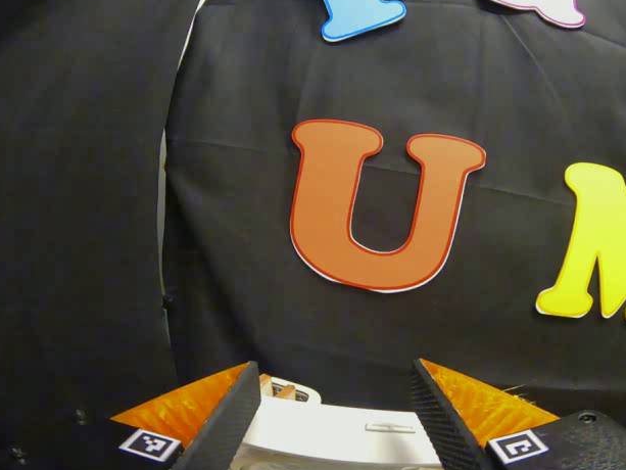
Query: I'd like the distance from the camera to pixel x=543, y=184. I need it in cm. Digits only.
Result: 38.7
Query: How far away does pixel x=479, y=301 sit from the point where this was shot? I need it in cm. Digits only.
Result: 44.0
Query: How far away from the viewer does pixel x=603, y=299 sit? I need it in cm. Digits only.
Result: 36.0
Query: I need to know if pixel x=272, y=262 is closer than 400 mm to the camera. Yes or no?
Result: no
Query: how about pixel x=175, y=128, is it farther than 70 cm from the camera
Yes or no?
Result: no
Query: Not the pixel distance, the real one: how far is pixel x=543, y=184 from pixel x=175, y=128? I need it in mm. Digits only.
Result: 657
